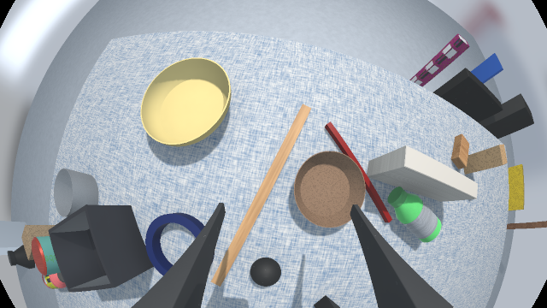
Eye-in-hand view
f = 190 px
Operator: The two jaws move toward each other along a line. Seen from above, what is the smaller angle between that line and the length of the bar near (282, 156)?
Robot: 65 deg
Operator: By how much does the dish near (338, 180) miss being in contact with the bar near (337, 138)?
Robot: 0.4 inches
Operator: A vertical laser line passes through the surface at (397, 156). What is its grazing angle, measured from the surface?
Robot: 0 deg
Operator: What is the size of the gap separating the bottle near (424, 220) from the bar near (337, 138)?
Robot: 0.3 inches
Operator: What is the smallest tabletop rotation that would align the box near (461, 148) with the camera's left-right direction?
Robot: 53 deg
